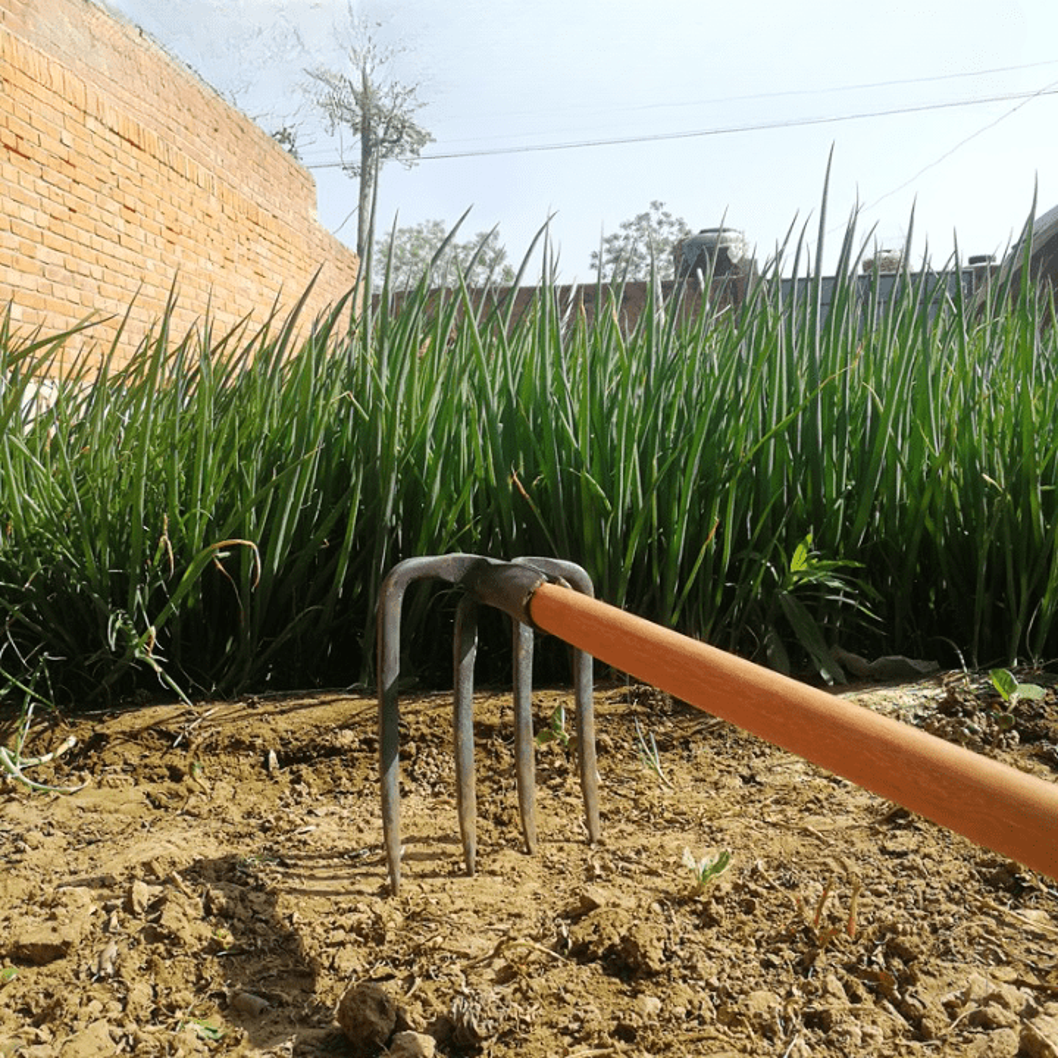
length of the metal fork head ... 215 millimeters.
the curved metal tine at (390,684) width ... 12 millimeters.
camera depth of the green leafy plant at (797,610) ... 1233 millimeters.
